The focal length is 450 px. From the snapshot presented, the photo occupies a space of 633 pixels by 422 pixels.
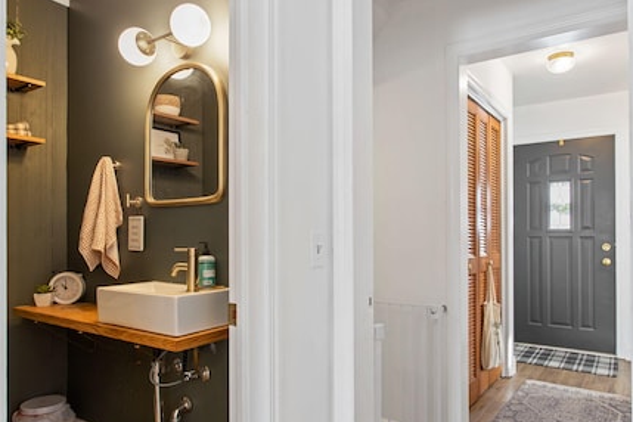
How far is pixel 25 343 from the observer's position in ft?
8.11

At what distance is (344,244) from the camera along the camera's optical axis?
146cm

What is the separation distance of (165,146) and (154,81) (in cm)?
35

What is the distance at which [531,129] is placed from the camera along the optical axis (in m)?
4.47

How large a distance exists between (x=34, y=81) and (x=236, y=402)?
2050 mm

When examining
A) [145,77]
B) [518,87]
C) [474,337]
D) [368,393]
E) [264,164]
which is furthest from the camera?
[518,87]

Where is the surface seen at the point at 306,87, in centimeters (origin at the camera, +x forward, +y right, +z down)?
(140, -3, -38)

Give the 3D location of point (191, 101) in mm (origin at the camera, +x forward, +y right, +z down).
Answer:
(2131, -582, -509)

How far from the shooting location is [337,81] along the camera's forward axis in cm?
149

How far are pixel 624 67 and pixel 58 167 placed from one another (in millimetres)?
4058

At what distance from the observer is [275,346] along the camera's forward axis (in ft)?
4.10

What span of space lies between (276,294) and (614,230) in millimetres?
3904

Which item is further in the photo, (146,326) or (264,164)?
(146,326)

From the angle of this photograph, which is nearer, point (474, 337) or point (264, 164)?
point (264, 164)

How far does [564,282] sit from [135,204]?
3880 millimetres

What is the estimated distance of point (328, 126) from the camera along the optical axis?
1.50 metres

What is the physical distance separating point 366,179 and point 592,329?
363 centimetres

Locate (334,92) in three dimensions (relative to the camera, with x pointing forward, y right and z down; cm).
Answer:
(149, 6, -39)

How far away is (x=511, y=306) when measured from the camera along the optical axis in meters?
3.57

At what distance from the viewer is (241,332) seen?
4.14 feet

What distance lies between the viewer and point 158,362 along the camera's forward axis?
195 centimetres

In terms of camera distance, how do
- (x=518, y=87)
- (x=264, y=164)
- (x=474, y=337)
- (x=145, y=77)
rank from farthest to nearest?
(x=518, y=87) → (x=474, y=337) → (x=145, y=77) → (x=264, y=164)
